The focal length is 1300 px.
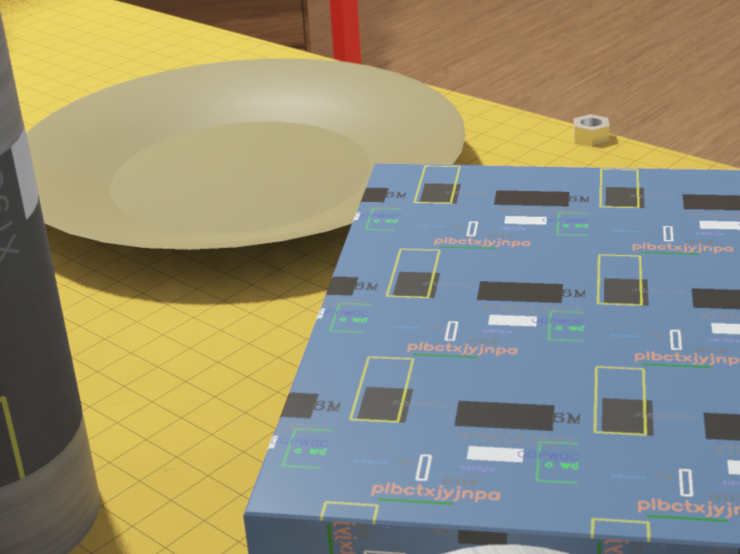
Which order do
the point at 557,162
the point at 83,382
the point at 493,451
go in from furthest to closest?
the point at 557,162 → the point at 83,382 → the point at 493,451

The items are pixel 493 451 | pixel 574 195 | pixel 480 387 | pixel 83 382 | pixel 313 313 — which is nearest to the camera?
pixel 493 451

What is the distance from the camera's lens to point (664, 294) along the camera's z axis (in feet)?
1.443

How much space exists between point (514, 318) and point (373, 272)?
5.9 centimetres

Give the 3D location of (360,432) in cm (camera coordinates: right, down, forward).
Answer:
(-0.3, 4.6, 38.2)

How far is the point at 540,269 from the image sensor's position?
45.9 centimetres

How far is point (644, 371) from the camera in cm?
40.1

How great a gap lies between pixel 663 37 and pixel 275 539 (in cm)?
243.2

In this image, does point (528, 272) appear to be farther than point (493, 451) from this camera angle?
Yes

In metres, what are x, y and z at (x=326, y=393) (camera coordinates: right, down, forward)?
(-0.013, 0.036, 0.400)

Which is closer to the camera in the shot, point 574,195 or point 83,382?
point 574,195

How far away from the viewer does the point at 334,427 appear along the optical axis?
38.5 cm

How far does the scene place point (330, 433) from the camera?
15.06 inches

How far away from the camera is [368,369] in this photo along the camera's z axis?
16.17 inches

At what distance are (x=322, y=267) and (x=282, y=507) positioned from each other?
278 millimetres

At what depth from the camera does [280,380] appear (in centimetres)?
54.3

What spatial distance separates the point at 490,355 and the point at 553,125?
0.367 m

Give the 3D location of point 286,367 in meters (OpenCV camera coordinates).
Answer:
(-0.035, 0.038, 0.551)

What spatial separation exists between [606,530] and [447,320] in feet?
0.371

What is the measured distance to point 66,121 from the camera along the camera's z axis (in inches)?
29.48

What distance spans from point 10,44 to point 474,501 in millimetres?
690

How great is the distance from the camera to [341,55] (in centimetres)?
234.9
